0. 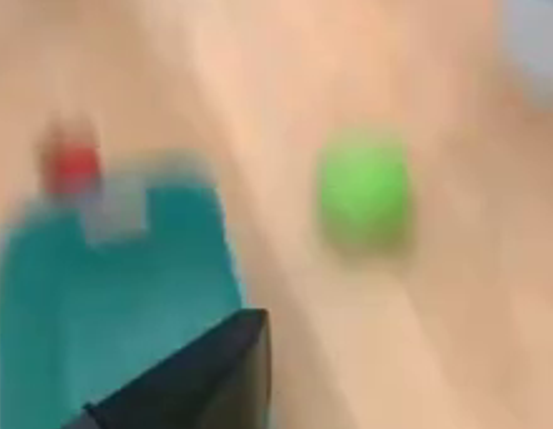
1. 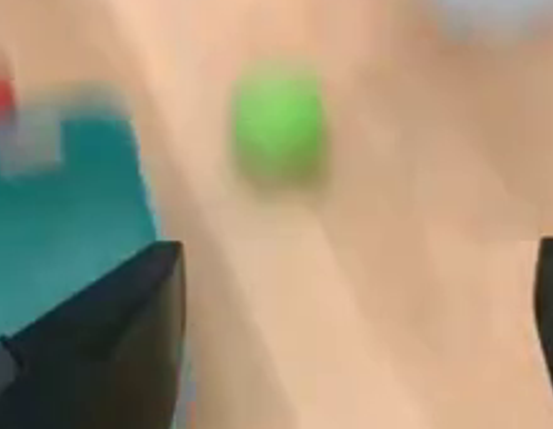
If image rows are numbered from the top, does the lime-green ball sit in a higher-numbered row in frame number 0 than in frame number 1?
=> yes
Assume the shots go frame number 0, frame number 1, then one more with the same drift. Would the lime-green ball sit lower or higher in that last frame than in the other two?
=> higher
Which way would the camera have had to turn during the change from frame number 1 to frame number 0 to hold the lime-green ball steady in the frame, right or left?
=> right
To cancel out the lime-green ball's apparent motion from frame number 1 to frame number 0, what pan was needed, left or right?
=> right
